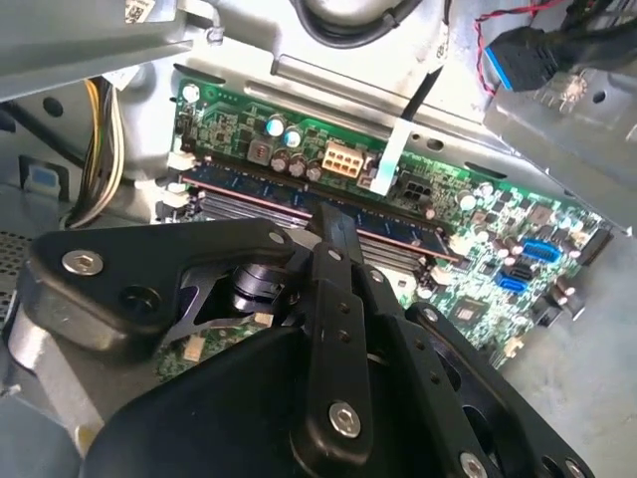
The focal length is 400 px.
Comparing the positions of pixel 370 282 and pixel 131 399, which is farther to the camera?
pixel 370 282

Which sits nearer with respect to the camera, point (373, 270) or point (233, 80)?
point (373, 270)

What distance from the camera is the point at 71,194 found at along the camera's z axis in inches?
8.97

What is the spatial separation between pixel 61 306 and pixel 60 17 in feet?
0.24

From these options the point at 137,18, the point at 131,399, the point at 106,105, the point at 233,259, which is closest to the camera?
the point at 131,399

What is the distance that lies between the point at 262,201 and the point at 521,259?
0.16m

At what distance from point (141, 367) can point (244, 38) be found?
0.17 m

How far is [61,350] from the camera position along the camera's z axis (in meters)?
0.06

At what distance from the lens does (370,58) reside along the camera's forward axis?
0.19 m

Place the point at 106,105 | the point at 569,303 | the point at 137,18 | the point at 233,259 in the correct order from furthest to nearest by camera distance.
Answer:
1. the point at 569,303
2. the point at 106,105
3. the point at 137,18
4. the point at 233,259

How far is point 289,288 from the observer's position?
0.361 ft

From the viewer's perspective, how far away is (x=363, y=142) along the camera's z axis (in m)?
0.20

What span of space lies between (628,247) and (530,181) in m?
0.06

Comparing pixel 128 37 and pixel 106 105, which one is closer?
pixel 128 37

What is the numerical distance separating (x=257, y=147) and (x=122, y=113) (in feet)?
0.25

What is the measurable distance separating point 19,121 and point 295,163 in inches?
5.83

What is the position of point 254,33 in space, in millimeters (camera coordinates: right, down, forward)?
(-31, -99, 188)

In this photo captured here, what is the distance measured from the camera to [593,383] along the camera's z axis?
20.9 cm

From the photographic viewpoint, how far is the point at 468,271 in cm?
23.7

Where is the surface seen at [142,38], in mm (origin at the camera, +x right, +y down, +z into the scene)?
(-60, -69, 134)

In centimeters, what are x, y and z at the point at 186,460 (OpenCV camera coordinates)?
(-1.8, 3.0, 5.3)

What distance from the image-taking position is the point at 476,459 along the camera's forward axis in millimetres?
65

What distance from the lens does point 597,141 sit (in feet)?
0.40
